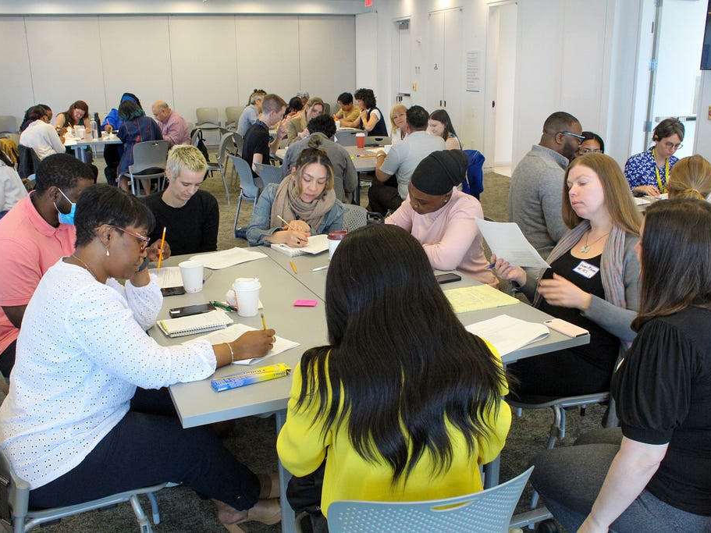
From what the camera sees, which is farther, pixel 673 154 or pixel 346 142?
pixel 346 142

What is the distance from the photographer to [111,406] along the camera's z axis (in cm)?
191

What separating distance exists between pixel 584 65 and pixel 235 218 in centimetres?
432

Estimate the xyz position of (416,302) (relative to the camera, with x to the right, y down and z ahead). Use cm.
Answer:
(13, 8, 137)

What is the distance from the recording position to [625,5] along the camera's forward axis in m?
6.83

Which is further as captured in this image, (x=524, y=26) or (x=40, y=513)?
(x=524, y=26)

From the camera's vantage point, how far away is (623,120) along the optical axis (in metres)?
7.08

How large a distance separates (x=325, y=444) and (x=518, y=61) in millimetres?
8092

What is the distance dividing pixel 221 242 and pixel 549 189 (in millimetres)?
3833

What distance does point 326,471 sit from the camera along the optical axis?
4.89 ft

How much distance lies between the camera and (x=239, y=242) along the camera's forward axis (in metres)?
6.39

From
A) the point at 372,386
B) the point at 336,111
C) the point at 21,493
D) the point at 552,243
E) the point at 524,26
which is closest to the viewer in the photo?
the point at 372,386

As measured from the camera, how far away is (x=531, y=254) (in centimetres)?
242

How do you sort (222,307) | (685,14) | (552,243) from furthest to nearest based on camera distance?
(685,14) → (552,243) → (222,307)

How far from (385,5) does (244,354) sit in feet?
40.1

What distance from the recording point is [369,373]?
4.36 ft

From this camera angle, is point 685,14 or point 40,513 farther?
point 685,14

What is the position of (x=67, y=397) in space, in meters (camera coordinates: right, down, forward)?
(-0.80, 0.37, 1.81)

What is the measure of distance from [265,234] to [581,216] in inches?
64.0

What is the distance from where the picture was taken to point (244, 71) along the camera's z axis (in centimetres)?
1318

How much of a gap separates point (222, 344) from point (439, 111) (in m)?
5.09

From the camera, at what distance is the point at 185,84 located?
12.9m

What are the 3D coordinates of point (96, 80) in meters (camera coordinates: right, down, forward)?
(-4.93, -3.54, 12.34)
